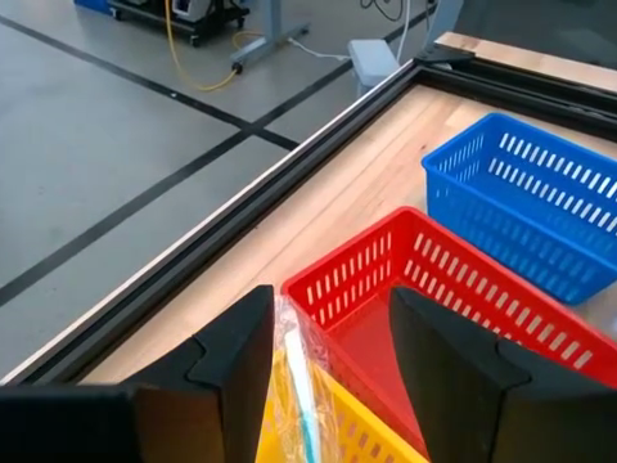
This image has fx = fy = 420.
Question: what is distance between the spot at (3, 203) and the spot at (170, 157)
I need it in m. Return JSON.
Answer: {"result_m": 0.69}

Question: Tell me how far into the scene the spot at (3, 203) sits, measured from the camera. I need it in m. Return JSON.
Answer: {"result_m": 1.63}

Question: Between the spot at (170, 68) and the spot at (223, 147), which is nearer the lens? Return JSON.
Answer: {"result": "spot at (223, 147)"}

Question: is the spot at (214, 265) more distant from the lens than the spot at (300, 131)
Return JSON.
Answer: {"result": false}

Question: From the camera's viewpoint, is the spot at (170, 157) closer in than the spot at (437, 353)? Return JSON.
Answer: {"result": false}

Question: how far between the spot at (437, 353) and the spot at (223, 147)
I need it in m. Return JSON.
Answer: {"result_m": 1.98}

